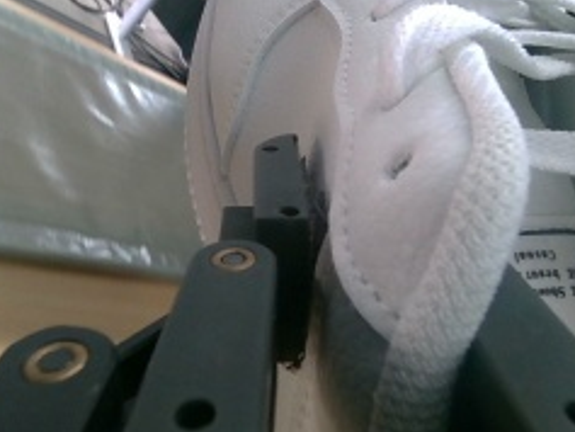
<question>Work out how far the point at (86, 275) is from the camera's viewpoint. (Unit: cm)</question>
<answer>The point at (86, 275) appears at a camera distance of 33.5 centimeters.</answer>
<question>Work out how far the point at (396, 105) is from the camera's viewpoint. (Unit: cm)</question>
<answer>The distance from the camera to the point at (396, 105) is 8.5 centimeters.</answer>
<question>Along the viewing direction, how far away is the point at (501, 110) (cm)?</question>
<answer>The point at (501, 110) sits 7.5 centimeters from the camera.</answer>
